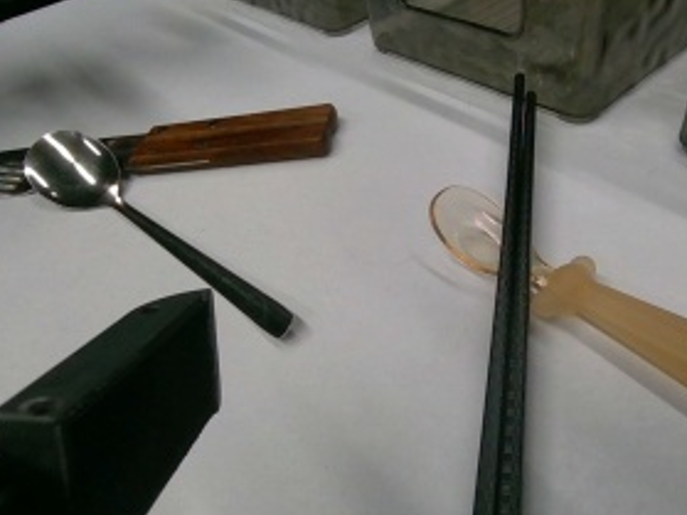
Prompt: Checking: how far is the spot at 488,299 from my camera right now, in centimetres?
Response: Approx. 17.1 centimetres.

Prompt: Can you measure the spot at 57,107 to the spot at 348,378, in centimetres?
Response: Approx. 29.4 centimetres.

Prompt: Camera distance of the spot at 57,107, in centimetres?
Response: Approx. 35.8 centimetres.

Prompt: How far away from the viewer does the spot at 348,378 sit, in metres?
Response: Approx. 0.164 metres.

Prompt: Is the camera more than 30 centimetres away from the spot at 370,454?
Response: Nope.

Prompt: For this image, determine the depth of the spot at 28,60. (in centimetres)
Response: Approx. 42.9 centimetres.

